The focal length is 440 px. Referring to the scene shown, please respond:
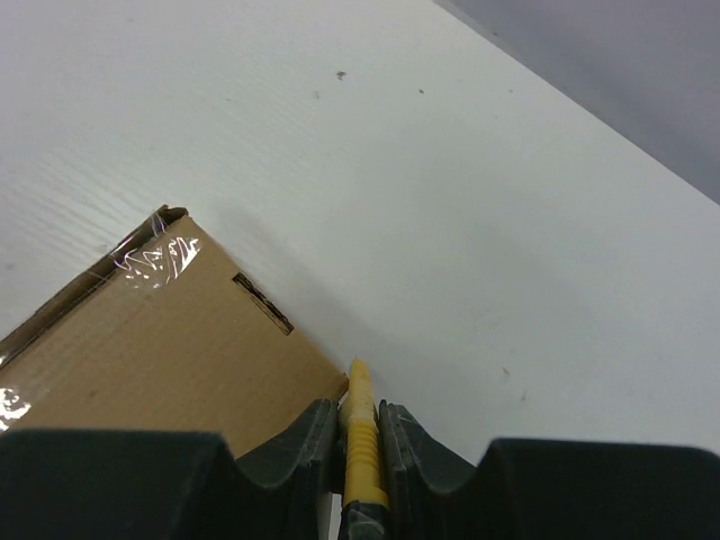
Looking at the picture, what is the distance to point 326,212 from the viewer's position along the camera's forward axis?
218mm

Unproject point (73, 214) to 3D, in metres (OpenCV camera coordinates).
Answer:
(-0.126, -0.024, 0.194)

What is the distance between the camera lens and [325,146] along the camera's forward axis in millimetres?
220

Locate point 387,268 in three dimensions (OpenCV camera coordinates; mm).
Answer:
(15, 0, 222)

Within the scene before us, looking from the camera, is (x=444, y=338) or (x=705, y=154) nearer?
(x=444, y=338)

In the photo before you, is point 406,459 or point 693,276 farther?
point 693,276

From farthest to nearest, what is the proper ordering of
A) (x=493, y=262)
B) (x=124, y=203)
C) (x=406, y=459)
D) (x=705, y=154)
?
(x=705, y=154) > (x=493, y=262) > (x=124, y=203) > (x=406, y=459)

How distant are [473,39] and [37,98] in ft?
0.71

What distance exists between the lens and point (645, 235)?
0.840 feet

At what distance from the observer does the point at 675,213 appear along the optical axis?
0.857ft

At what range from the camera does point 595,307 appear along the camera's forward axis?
0.805 feet

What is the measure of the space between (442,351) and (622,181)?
0.485 ft

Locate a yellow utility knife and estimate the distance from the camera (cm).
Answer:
(360, 433), 10.2 cm

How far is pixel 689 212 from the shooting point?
264mm

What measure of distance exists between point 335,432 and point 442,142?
17.4 cm

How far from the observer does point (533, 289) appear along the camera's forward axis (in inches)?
9.38

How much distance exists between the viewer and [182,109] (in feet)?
0.68

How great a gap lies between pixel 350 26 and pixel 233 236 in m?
0.12
